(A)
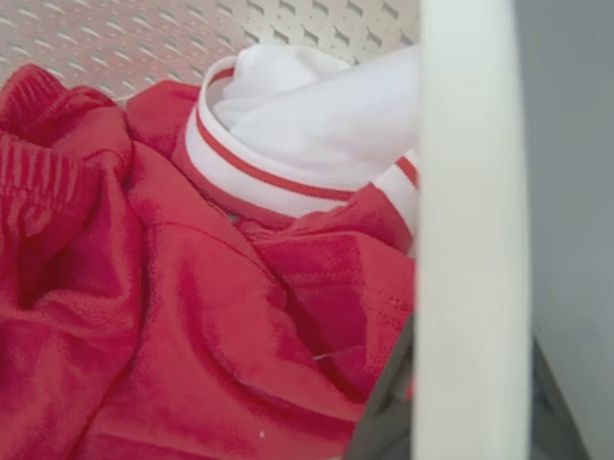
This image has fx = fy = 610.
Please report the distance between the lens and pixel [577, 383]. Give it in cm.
About 32.3 centimeters.
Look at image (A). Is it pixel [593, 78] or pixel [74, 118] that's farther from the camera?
Pixel [593, 78].
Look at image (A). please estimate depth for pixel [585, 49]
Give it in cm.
About 33.1 centimeters.
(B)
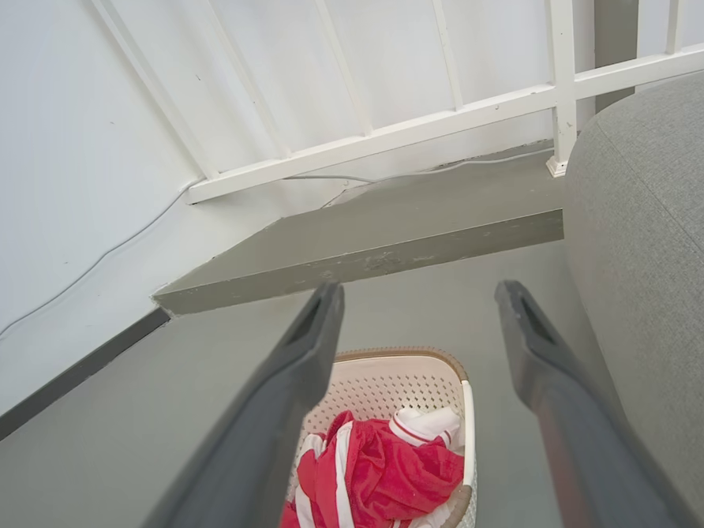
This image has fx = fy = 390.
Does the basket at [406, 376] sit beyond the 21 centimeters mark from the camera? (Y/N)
Y.
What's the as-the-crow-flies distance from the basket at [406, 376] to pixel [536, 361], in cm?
About 45.4 centimeters.
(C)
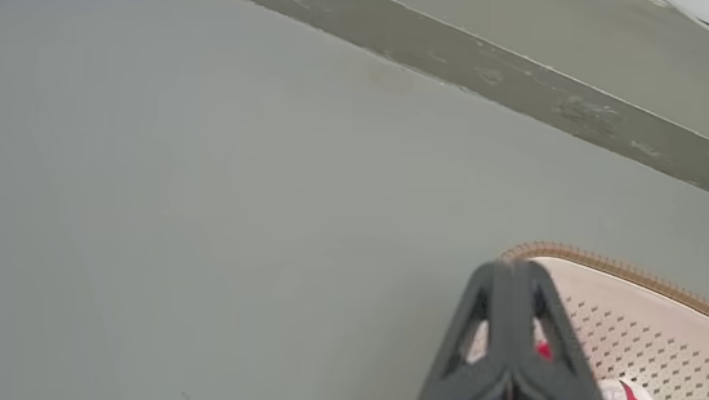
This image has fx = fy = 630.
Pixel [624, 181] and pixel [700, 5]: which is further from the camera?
Pixel [700, 5].
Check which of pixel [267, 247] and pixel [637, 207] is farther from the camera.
Pixel [637, 207].
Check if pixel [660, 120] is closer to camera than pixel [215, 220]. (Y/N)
N.
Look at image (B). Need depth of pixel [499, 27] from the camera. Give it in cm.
About 83.3 centimeters.
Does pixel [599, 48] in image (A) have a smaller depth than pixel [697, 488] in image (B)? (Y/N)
N.
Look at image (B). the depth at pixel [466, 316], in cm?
About 66.9 centimeters.
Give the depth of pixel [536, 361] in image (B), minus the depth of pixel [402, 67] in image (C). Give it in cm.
-72.2 centimeters.
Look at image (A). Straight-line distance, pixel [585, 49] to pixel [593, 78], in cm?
About 1.8 centimeters.
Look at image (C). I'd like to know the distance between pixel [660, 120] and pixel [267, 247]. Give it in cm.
About 49.4 centimeters.
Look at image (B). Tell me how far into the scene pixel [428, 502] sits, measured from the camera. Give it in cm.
About 42.1 centimeters.
